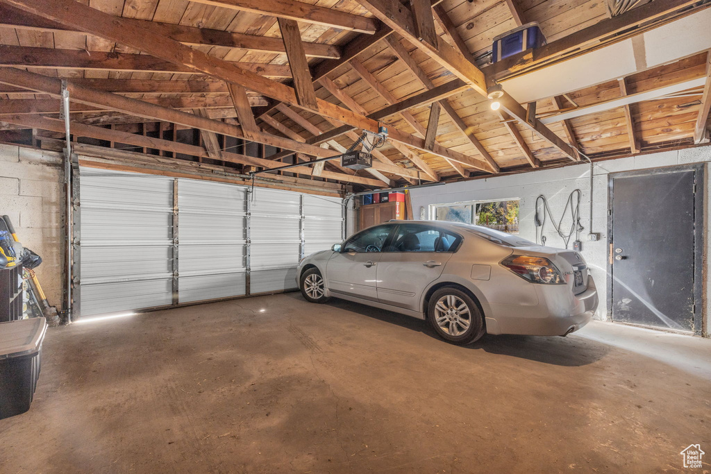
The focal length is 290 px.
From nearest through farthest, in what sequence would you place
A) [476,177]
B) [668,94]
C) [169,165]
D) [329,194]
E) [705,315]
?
[668,94] → [705,315] → [169,165] → [476,177] → [329,194]

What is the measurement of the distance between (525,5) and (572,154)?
2.84 metres

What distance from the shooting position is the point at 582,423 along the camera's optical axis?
6.63ft

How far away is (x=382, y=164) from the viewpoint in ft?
19.5

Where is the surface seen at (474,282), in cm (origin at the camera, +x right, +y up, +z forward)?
(131, -49, 322)

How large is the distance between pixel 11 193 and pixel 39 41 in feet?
9.50

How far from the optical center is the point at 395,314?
4.79 meters

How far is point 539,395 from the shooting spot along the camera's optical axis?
2.38 meters

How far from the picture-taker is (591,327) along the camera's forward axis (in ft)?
14.5

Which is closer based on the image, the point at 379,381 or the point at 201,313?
the point at 379,381

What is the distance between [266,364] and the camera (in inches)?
116

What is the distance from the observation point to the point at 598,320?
4.90 metres

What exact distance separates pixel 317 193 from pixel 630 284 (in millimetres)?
6419

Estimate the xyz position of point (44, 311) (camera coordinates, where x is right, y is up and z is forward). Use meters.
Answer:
(-4.55, -1.09, 4.29)

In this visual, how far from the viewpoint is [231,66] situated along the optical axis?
2.67 m

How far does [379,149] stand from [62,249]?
5823mm

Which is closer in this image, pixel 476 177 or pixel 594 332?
pixel 594 332

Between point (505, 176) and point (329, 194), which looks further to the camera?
point (329, 194)

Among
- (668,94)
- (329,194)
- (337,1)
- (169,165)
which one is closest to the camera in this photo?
(337,1)

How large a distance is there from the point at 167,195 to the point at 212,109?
71.3 inches

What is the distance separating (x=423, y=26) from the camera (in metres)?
2.20

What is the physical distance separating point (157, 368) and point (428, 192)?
6.33 meters

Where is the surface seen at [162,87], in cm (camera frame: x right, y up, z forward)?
(-237, 183, 360)
